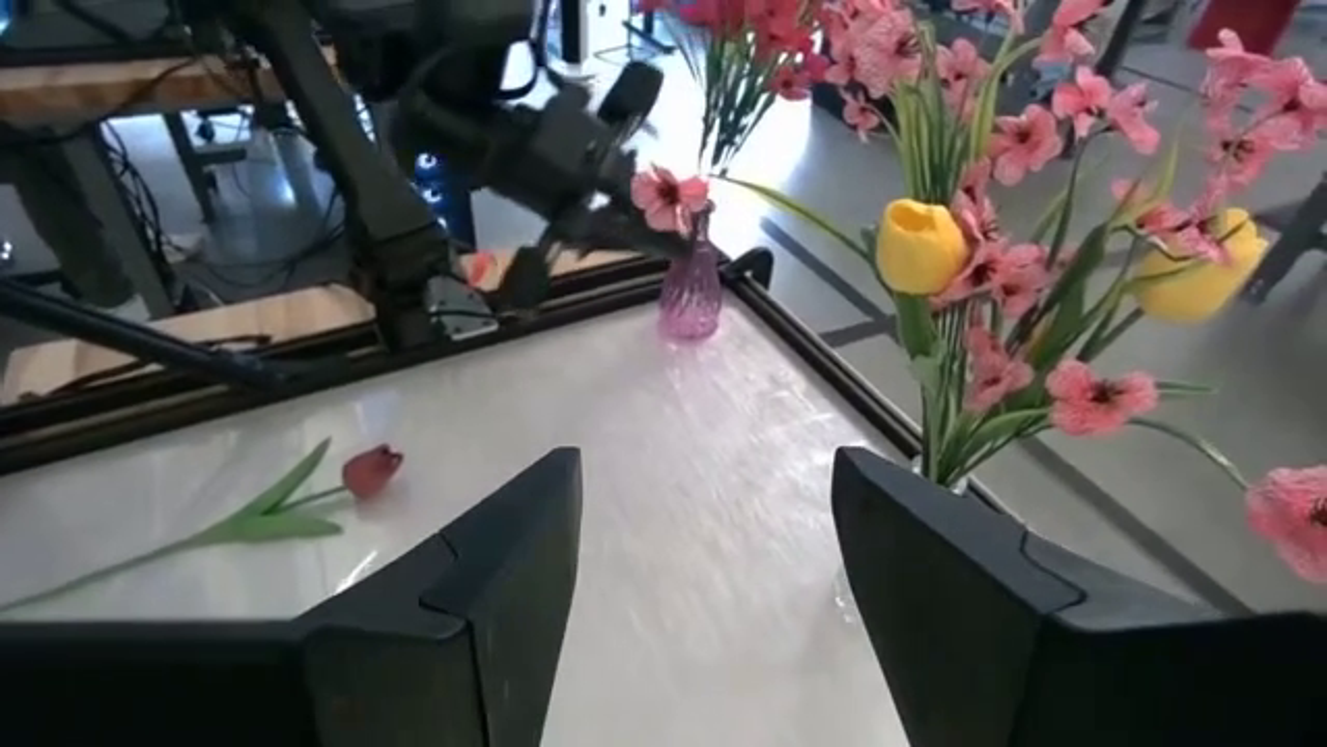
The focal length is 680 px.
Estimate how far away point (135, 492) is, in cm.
55.0
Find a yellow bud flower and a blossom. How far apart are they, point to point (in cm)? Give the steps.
Yellow bud flower: pixel (919, 241), depth ≈ 25.6 cm
Blossom: pixel (1093, 403), depth ≈ 27.2 cm
Gap across the image ≈ 10.0 cm
Depth gap = 27.2 - 25.6 = 1.6 cm
Distance = √(gap across the image² + depth gap²) = √(10.0² + 1.6²) = 10.1 cm
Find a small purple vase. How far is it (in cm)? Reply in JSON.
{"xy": [693, 289], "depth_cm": 73.0}
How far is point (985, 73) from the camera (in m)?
0.315
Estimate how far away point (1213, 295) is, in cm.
27.0
